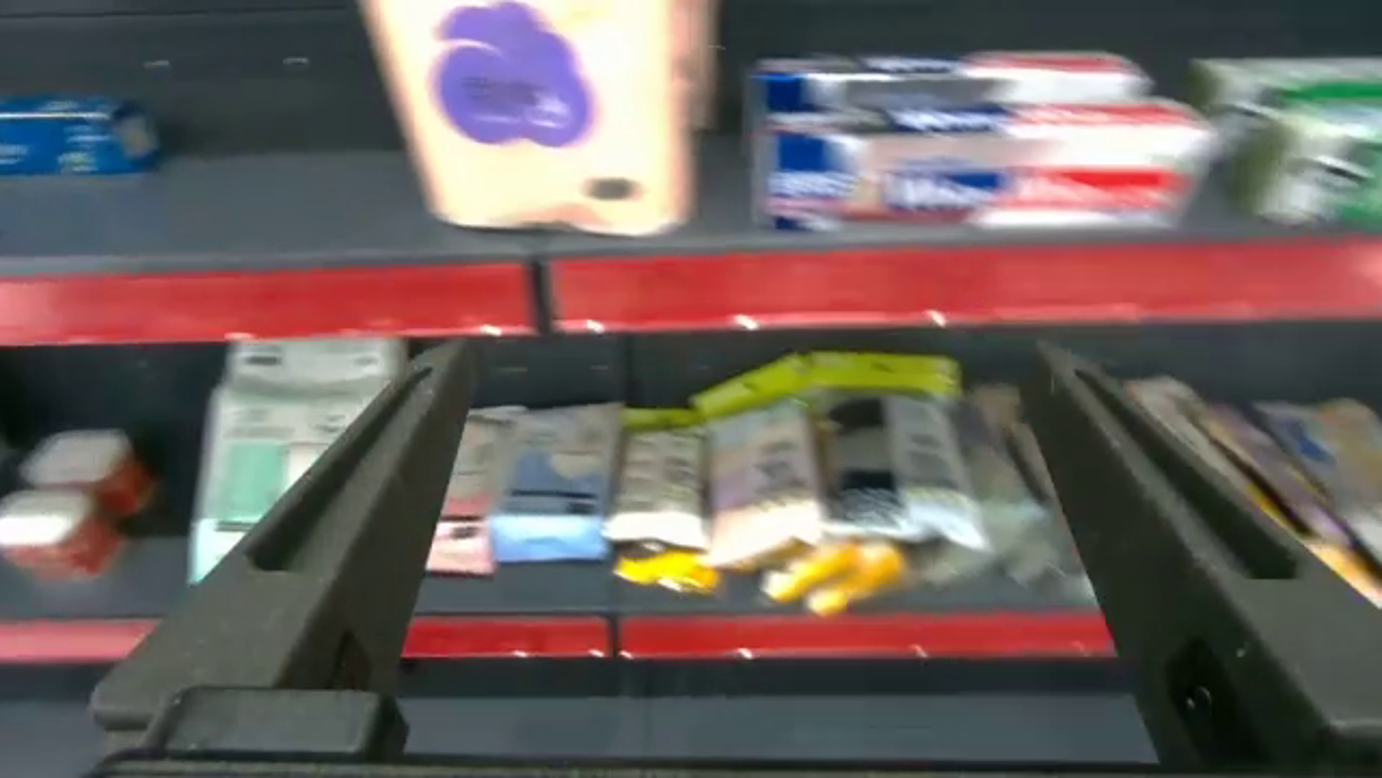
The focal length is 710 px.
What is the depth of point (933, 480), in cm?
64.9
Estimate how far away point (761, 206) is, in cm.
40.8
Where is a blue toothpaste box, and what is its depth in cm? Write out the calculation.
Location: (83, 137)
Endpoints: (79, 98), (79, 173)
Apparent size = 173 - 98 = 75 px
Physical size ≈ 5.0 cm
Distance from the camera = focal length * physical size / apparent size = 710 * 5.0 / 75 = 47.3 cm
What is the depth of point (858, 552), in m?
0.638
